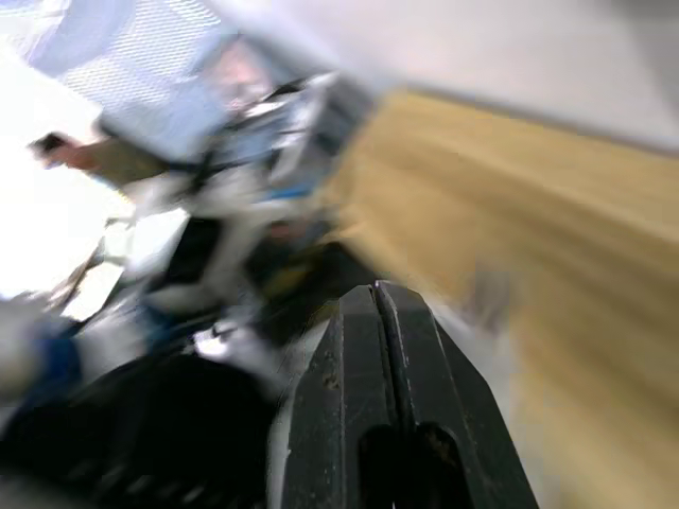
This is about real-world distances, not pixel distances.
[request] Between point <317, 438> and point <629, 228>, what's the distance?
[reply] 34.7 centimetres.
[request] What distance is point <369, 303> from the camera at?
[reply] 8.5 centimetres.
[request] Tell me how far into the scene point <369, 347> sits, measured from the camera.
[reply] 7.2 centimetres.
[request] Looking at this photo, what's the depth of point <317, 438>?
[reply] 6.1 centimetres.
